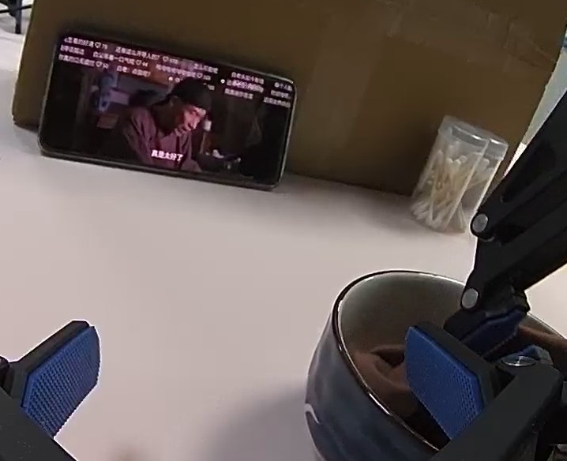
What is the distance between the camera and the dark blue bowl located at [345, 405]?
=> Approximately 16.0 cm.
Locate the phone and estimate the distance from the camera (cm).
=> [167, 133], 36.1 cm
